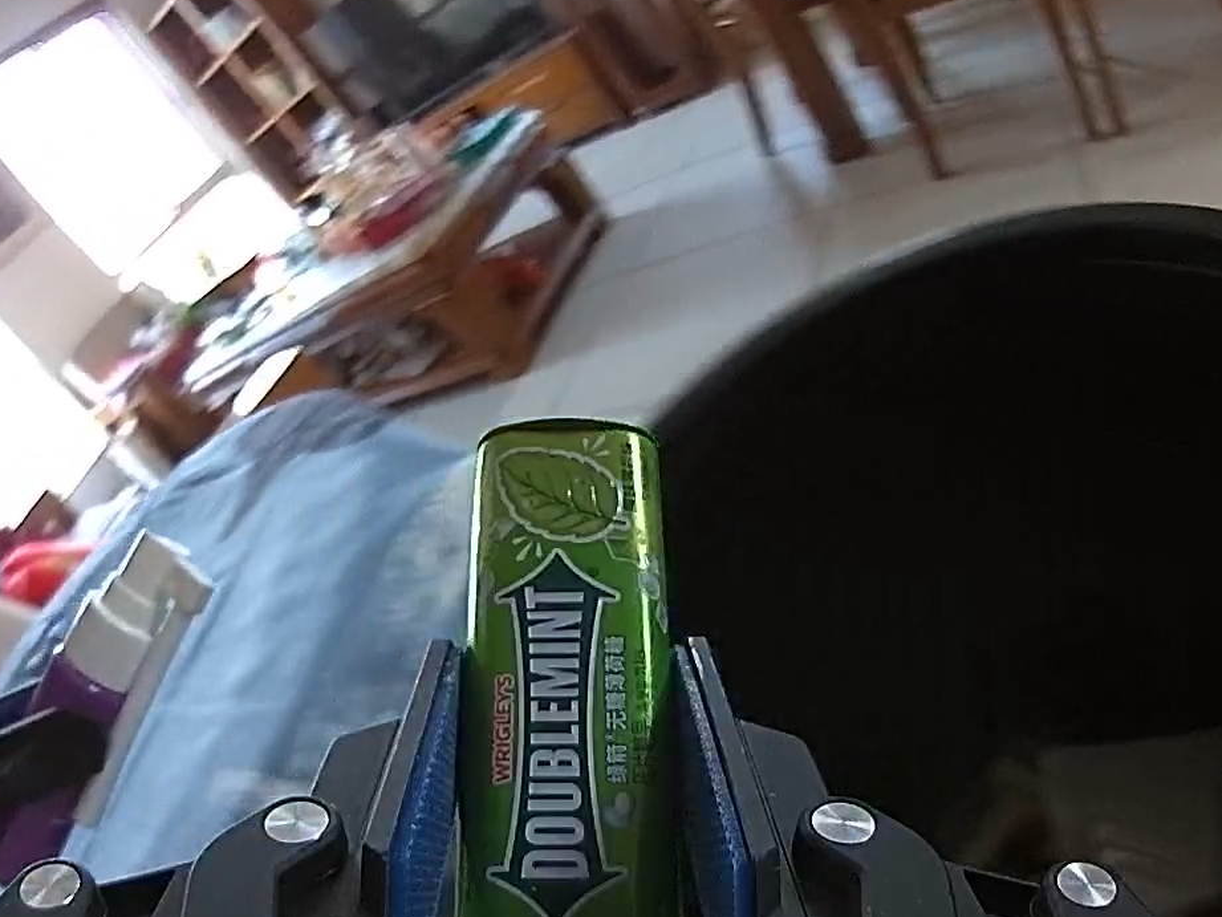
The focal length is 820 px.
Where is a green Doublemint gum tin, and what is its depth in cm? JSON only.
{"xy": [569, 717], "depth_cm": 11.1}
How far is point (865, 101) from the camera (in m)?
2.127
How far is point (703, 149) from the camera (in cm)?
255.3
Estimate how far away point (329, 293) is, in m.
2.216
